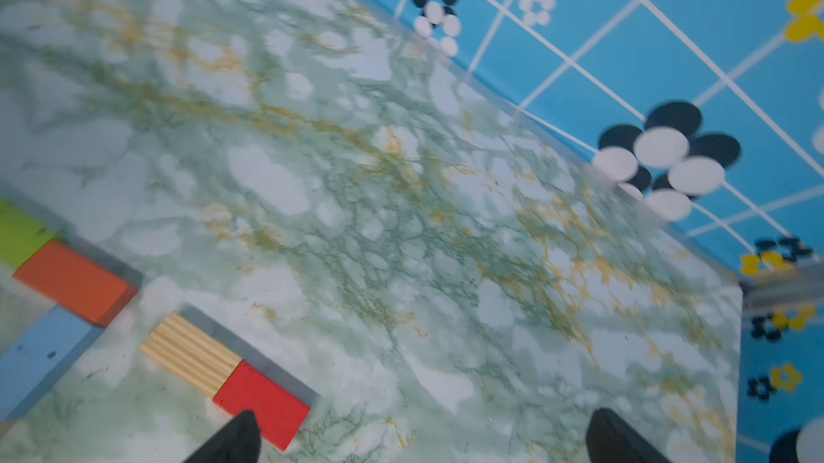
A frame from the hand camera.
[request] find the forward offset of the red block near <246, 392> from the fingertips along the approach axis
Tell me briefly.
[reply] 10.6cm ahead.
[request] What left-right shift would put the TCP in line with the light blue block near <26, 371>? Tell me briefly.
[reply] 24.1cm left.
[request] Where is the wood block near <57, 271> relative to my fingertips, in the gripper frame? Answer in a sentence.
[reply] It's 24.5cm left, 3.6cm down and 13.1cm forward.
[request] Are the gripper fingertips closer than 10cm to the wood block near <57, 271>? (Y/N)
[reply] N
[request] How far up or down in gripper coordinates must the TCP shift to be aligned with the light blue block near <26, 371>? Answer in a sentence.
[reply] Go 7.5cm down.
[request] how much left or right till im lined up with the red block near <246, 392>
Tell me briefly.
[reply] 12.2cm left, more or less.
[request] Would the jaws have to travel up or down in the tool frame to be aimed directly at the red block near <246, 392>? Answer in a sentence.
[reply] Go down.
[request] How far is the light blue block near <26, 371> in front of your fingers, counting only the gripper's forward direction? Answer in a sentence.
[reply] It's 8.8cm.
